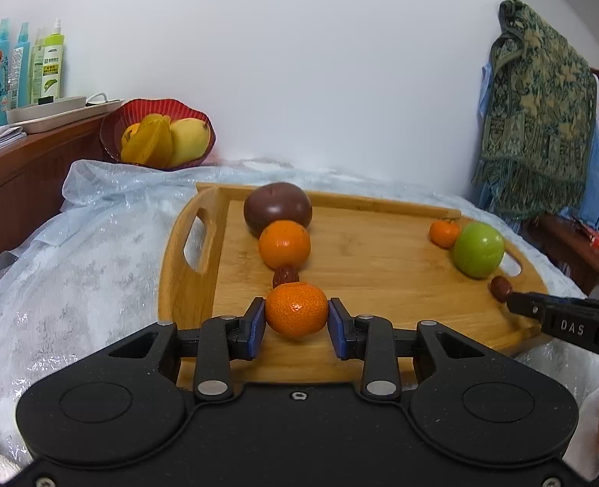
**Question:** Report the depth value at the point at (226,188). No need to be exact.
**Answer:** Approximately 333mm.

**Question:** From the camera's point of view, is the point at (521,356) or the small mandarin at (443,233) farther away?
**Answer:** The small mandarin at (443,233).

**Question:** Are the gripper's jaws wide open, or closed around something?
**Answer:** Closed around an orange fruit

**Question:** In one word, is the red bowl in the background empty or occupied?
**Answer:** Occupied

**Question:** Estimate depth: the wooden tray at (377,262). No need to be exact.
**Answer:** Approximately 275mm.

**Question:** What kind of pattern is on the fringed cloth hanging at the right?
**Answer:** It has a dark green and tan leafy, floral-like pattern.

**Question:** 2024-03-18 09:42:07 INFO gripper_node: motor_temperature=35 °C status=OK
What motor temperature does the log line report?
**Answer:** The log line reports a motor temperature of 35 °C.

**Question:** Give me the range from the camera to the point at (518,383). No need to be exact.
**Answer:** Approximately 51mm.

